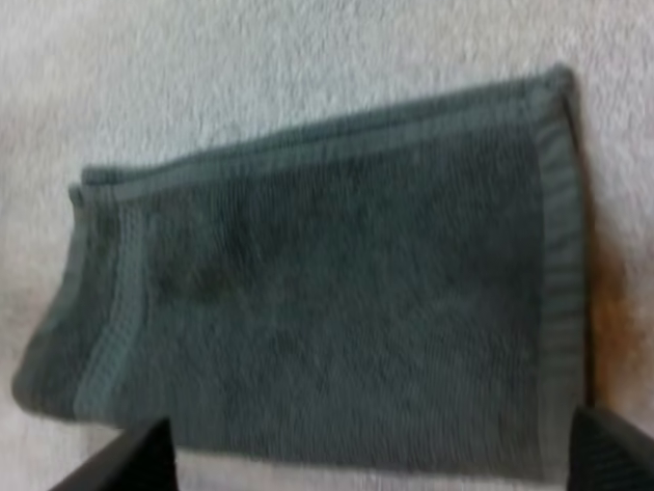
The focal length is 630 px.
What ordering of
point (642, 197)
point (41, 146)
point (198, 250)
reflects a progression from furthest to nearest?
point (41, 146)
point (198, 250)
point (642, 197)

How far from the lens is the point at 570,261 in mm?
224

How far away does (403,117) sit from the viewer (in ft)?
0.86

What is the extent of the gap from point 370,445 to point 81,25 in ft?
0.97

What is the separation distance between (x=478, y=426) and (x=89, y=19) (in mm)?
316

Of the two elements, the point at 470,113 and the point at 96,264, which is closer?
the point at 470,113

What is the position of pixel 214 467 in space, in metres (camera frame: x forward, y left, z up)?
(0.315, 0.056, -0.110)

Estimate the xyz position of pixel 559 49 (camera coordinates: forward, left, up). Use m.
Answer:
(0.229, -0.084, 0.071)

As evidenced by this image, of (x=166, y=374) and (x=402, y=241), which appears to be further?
(x=166, y=374)

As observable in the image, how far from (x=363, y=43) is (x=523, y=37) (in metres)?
0.07

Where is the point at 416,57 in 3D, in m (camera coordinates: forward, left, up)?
(0.261, -0.037, 0.077)

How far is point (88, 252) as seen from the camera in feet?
1.22

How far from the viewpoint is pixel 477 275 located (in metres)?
0.24

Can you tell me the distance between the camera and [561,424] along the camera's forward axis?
222mm

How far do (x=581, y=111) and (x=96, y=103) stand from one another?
0.27 m

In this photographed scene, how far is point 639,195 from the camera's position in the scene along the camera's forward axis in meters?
0.21

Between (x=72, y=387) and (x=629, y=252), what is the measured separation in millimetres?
303

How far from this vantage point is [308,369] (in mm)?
279

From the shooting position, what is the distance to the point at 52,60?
0.40 metres

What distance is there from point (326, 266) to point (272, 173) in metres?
0.05

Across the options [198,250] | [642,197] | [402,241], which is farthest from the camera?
[198,250]

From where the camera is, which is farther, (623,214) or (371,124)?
(371,124)

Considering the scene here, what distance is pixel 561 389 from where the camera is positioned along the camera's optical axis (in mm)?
223
